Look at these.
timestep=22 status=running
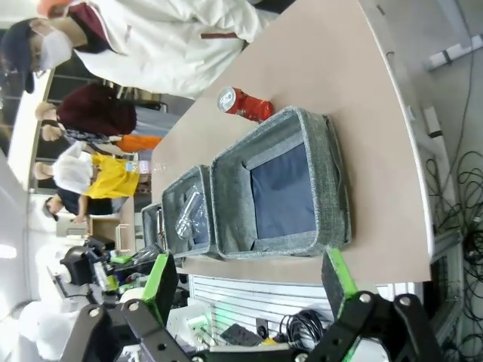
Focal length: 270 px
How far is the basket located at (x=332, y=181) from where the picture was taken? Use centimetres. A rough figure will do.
39 cm.
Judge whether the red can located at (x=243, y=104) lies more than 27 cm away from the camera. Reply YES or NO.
YES.
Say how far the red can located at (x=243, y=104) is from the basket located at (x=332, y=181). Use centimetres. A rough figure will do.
24 cm.
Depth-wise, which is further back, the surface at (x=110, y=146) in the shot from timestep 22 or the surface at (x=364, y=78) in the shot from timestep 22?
The surface at (x=110, y=146) in the shot from timestep 22.
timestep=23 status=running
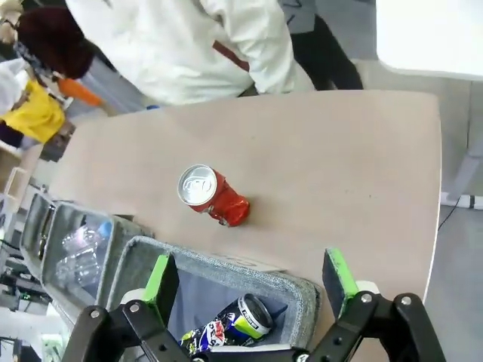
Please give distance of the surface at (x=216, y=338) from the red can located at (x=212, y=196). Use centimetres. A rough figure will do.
17 cm.
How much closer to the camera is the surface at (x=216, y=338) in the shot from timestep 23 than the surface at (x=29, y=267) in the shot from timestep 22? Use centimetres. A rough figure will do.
380 cm.
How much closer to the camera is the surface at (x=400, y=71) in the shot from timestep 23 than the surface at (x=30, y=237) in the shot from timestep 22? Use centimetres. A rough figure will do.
394 cm.
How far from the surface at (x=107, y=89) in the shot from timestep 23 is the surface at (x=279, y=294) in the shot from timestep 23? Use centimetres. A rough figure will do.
232 cm.
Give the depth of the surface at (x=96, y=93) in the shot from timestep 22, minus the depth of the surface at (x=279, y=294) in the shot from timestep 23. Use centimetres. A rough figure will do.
165 cm.
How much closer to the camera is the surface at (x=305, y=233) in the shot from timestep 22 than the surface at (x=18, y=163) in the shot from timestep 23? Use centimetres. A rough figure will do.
152 cm.
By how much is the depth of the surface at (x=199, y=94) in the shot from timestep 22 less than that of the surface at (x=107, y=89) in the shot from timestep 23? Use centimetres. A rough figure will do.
114 cm.
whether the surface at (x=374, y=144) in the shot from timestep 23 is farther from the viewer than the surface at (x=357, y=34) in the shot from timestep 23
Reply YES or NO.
NO.
